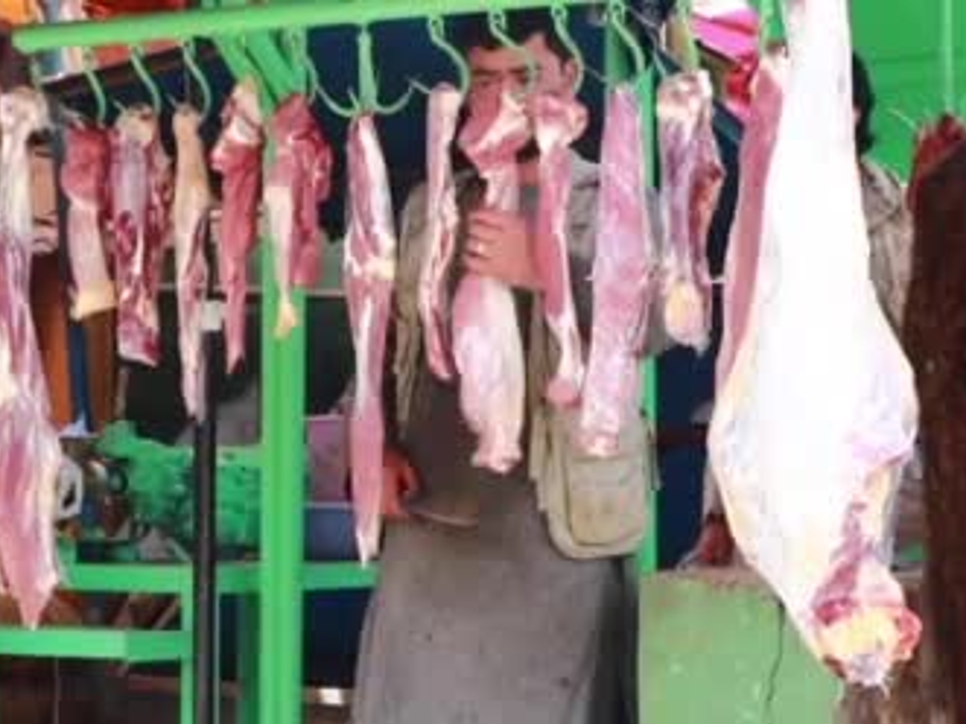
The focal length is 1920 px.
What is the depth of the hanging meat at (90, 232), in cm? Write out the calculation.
Opposite edges: (80, 122), (90, 317)
Actual span ≈ 37.3 cm
Apparent span = √((90 − 80)² + (317 − 122)²) = 195 px
Distance from the camera = focal length × actual span ÷ apparent span = 1920 × 37.3 ÷ 195 = 367.3 cm
